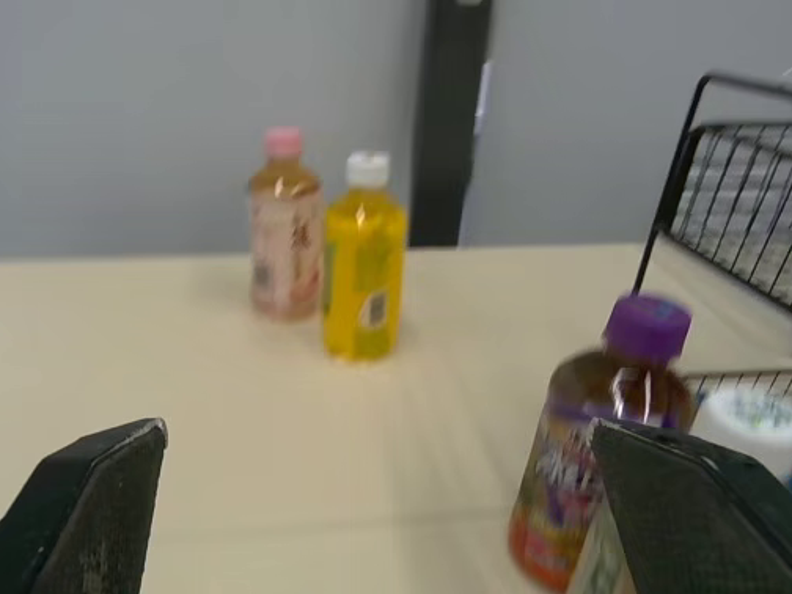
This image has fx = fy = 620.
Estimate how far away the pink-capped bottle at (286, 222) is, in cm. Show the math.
Physical span ~ 15.3 cm
Edge pixels: (283, 127), (289, 317)
Span in the image = sqrt((289 - 283)**2 + (317 - 127)**2) = 190 px
Distance = focal length * physical span / span in the image = 620 * 15.3 / 190 = 49.9 cm
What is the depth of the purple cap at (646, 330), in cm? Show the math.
Physical span ~ 2.7 cm
Edge pixels: (637, 358), (658, 297)
Span in the image = sqrt((658 - 637)**2 + (358 - 297)**2) = 65 px
Distance = focal length * physical span / span in the image = 620 * 2.7 / 65 = 25.8 cm
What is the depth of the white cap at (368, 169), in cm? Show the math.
Physical span ~ 2.9 cm
Edge pixels: (346, 169), (388, 169)
Span in the image = 388 - 346 = 42 px
Distance = focal length * physical span / span in the image = 620 * 2.9 / 42 = 42.8 cm
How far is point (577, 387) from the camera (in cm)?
26.6
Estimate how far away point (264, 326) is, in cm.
53.4
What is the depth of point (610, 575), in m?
0.225
